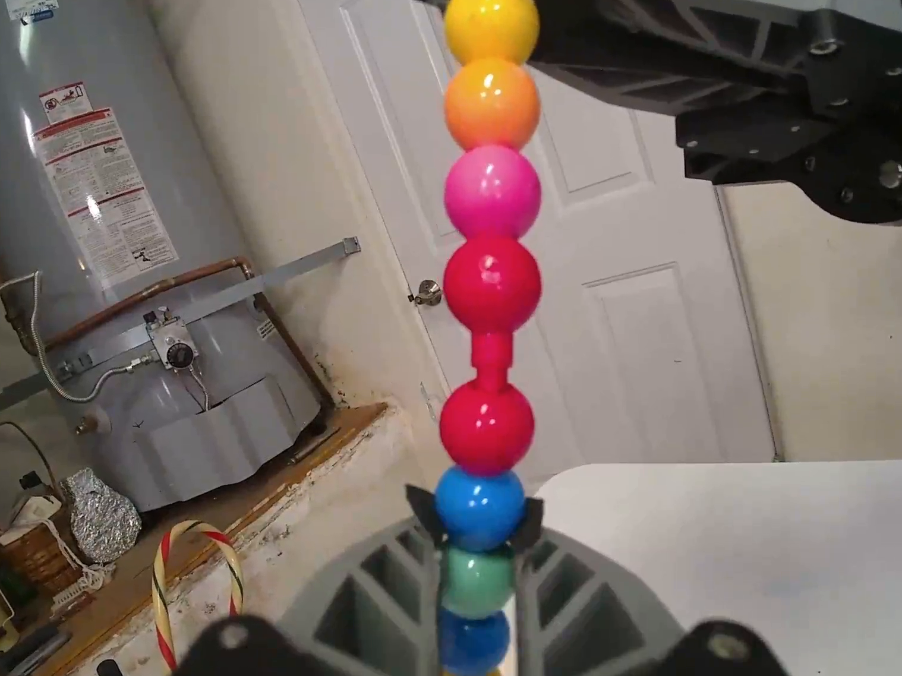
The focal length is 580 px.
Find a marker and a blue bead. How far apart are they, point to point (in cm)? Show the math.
Marker: pixel (492, 278), depth ≈ 11.4 cm
Blue bead: pixel (479, 511), depth ≈ 12.0 cm
Difference across the image ≈ 4.8 cm
Depth difference = 12.0 - 11.4 = 0.6 cm
Straight-line distance = √(difference across the image² + depth difference²) = √(4.8² + 0.6²) = 4.8 cm
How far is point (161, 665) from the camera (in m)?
1.00
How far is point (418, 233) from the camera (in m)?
1.46
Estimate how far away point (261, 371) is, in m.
1.42
